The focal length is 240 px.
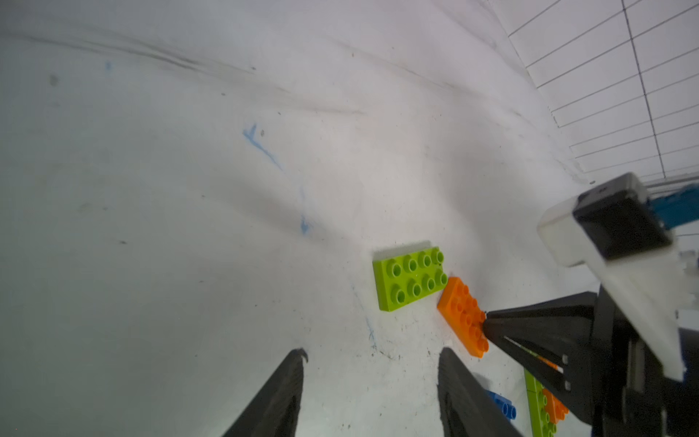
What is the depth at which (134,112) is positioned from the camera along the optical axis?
0.328ft

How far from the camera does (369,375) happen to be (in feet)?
0.501

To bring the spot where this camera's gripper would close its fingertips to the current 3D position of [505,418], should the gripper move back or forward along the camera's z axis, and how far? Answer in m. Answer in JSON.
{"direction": "back", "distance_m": 0.033}

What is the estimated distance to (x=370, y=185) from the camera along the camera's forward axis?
0.177 metres

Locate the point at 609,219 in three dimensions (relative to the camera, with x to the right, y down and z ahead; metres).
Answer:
(0.128, 0.000, 0.124)

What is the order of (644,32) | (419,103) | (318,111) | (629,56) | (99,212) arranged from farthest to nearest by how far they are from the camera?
(629,56) → (644,32) → (419,103) → (318,111) → (99,212)

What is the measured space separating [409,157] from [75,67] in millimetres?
190

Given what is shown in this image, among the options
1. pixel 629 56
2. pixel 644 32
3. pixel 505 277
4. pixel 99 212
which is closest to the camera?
pixel 99 212

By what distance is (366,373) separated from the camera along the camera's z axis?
15.2cm

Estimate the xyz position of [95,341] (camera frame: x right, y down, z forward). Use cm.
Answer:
(-9.1, 4.0, 8.5)

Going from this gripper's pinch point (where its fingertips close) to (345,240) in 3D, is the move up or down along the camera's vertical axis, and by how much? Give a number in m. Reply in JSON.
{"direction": "up", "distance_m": 0.037}

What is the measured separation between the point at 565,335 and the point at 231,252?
0.207 metres

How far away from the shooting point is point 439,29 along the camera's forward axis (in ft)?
0.917

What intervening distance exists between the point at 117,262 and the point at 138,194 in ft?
0.083

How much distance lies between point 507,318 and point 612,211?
117 mm

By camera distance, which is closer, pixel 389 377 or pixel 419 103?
pixel 389 377

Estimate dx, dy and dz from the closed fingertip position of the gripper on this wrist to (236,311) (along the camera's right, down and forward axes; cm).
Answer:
(-5.6, -1.0, 1.7)

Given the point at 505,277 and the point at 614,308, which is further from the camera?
the point at 505,277

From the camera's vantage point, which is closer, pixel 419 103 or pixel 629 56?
pixel 419 103

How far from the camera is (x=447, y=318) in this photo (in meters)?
0.203

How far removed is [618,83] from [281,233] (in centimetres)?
67.5

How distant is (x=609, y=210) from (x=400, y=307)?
0.417ft

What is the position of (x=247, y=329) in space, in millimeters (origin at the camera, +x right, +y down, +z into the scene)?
(-52, 48, 115)

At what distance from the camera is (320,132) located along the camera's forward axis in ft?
0.513

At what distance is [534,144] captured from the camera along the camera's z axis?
1.445ft

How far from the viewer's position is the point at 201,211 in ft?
0.360

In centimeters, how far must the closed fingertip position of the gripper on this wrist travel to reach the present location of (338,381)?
5.8
